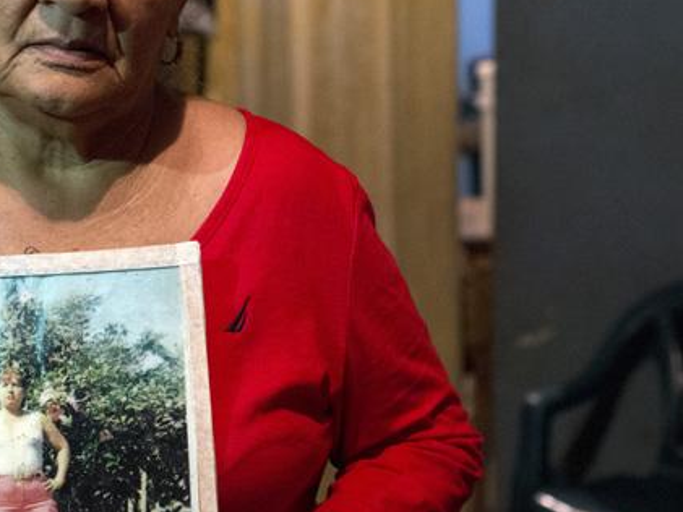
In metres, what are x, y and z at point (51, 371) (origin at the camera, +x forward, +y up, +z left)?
(1.04, -0.08, 0.20)

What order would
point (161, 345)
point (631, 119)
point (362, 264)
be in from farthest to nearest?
point (631, 119)
point (362, 264)
point (161, 345)

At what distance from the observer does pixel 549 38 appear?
3.32m

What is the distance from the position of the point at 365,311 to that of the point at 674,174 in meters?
2.27

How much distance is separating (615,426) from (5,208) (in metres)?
2.50

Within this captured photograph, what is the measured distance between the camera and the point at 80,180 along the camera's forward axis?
1176mm

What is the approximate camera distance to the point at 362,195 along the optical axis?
1259mm

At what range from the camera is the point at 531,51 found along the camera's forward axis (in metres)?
3.32

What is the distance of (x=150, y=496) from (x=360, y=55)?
2.55 meters

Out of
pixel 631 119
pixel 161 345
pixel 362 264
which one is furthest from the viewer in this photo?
pixel 631 119

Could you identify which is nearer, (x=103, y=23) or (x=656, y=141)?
(x=103, y=23)

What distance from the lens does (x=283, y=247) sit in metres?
1.19

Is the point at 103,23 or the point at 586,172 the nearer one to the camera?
the point at 103,23

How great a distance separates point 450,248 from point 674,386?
647 millimetres

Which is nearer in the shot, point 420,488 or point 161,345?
point 161,345

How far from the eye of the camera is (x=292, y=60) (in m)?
3.50

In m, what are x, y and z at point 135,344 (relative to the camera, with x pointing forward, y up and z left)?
(1.05, -0.06, 0.14)

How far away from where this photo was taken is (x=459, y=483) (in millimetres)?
1297

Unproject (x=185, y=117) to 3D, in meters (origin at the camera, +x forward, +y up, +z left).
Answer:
(1.25, 0.11, 0.13)

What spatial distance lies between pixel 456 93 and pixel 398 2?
0.26m

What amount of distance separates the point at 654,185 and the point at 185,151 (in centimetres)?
232

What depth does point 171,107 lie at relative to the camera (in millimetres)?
1257

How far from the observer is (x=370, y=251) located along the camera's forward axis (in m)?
1.25
